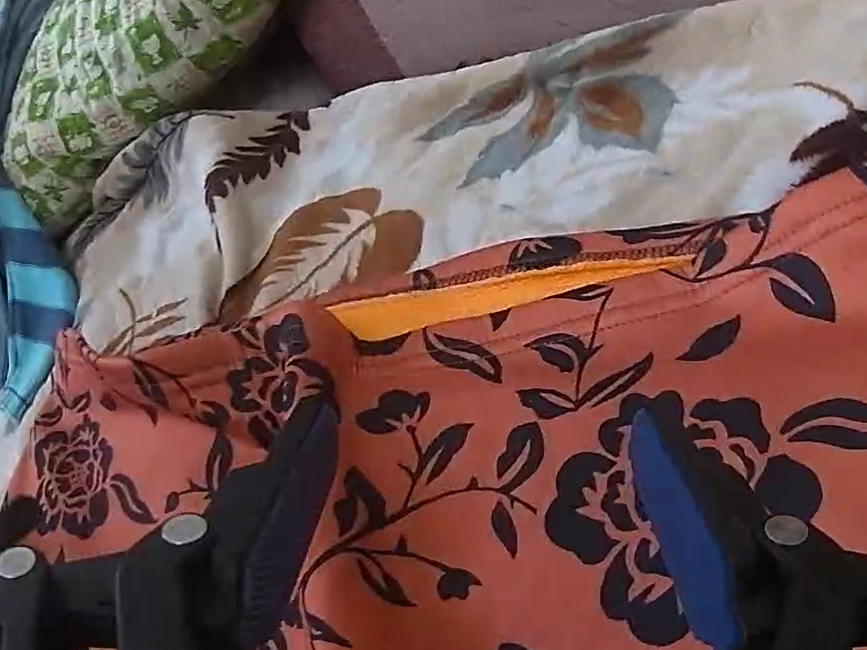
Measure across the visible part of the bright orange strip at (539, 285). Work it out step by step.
True span: about 14.4 cm
Edges: (341, 325), (691, 256)
Span in pixels = sqrt((691 - 341)^2 + (325 - 256)^2) = 357 px
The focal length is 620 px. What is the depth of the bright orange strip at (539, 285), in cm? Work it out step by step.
Distance = focal length * true span / span in pixels = 620 * 14.4 / 357 = 25.0 cm
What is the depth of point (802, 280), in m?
0.18
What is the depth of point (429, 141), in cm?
37.3
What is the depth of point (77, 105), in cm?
42.8
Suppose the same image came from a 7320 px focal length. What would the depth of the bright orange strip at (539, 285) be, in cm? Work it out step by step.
Distance = focal length * true span / span in pixels = 7320 * 14.4 / 357 = 295.3 cm
